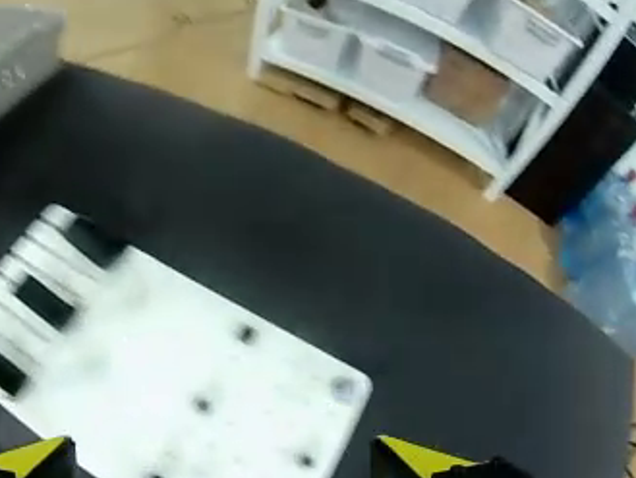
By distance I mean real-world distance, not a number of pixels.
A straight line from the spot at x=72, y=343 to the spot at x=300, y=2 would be fifty-eight inches long.
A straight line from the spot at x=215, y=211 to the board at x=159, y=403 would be seven inches long.
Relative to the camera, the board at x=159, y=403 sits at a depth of nine inches.
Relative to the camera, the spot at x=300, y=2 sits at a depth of fifty-three inches.
